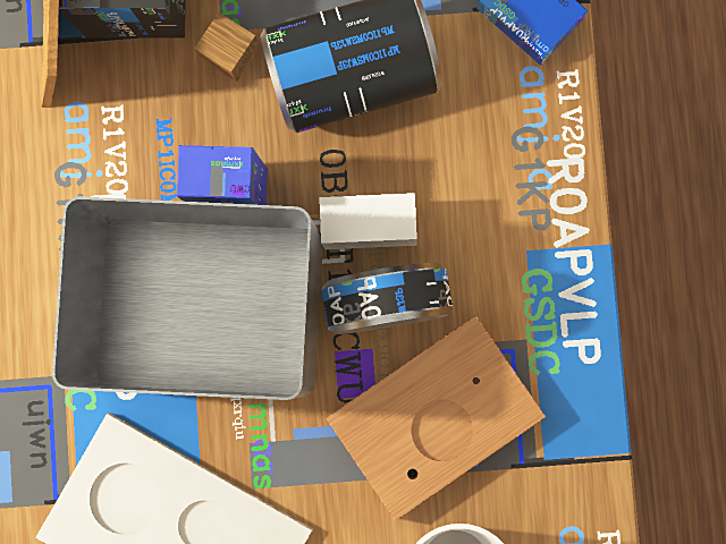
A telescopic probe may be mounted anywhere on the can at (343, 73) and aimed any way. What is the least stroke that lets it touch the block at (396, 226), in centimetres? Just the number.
4.9
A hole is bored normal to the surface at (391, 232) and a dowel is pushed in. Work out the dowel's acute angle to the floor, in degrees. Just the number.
90
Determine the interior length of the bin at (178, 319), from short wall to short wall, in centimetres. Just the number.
15.1
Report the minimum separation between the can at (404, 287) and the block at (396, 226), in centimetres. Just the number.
1.9
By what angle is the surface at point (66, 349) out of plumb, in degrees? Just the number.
0
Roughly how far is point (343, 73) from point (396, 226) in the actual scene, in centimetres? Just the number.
10.8
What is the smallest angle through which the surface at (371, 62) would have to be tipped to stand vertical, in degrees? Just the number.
68
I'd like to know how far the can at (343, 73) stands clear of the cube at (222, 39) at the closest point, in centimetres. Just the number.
0.6
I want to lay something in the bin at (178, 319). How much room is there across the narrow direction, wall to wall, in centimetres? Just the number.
11.7
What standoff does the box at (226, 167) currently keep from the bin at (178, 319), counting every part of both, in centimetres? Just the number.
0.6
